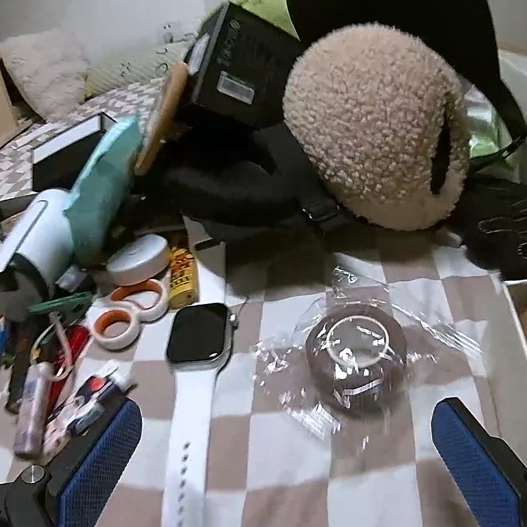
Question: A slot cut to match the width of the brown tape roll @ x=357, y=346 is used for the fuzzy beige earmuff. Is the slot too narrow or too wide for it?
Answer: Too narrow

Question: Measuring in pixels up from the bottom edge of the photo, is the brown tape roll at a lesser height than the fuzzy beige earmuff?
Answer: Yes

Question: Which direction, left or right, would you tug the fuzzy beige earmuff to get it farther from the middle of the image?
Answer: Right

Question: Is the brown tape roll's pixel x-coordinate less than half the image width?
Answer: No

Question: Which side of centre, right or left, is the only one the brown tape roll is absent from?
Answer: Left

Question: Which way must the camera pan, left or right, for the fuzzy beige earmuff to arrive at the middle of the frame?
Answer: Right

